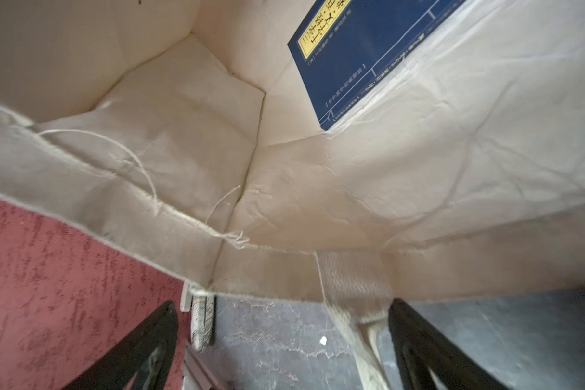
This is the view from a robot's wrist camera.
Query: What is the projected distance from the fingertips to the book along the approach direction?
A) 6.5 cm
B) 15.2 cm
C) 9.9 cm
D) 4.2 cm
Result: B
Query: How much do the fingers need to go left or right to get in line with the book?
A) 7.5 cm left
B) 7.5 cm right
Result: B
